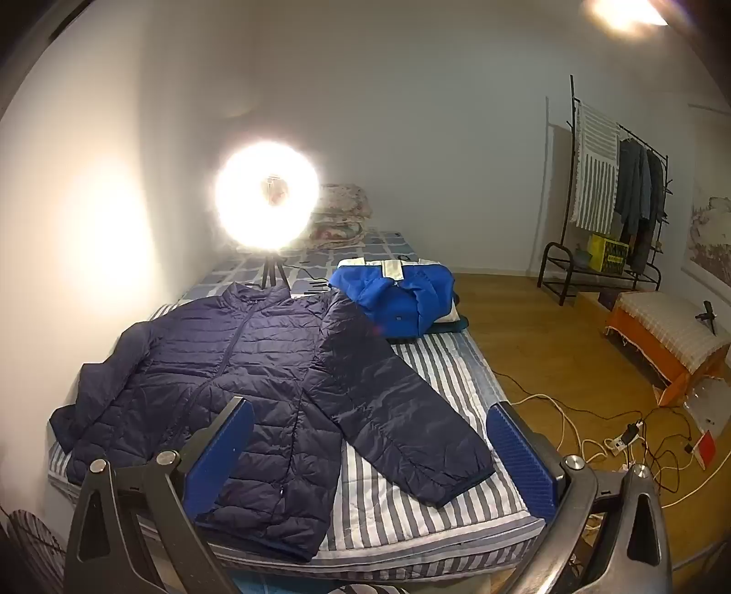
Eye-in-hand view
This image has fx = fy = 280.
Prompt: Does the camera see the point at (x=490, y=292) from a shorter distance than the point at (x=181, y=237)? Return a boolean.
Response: False

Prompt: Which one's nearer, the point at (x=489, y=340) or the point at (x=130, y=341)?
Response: The point at (x=130, y=341).

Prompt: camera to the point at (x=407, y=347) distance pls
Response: Roughly 589 mm from the viewpoint.

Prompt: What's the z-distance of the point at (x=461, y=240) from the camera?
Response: That's 1818 mm.

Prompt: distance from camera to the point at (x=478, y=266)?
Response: It's roughly 1919 mm from the lens.

